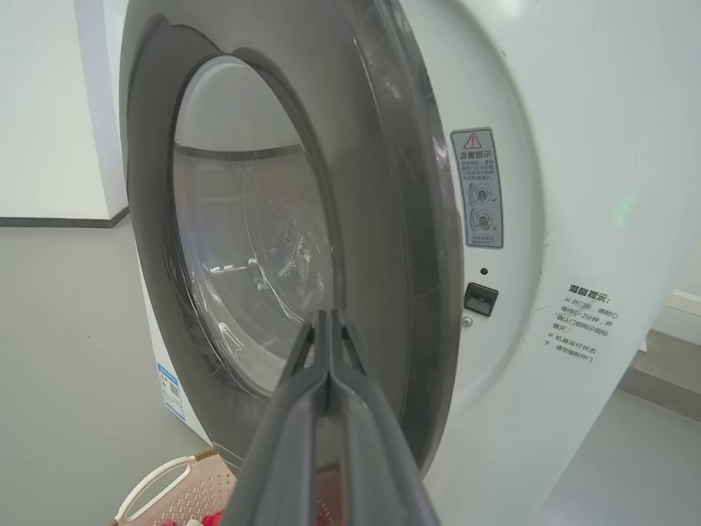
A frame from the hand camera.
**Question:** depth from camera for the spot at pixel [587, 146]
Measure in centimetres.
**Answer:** 19.6

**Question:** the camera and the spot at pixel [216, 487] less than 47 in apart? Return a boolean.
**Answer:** true

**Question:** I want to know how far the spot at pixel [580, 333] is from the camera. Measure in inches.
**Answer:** 8.8

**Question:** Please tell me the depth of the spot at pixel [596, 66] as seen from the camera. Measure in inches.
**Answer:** 7.2

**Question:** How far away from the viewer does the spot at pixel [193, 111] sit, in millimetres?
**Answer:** 331

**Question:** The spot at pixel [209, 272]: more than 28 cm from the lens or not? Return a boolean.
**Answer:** true

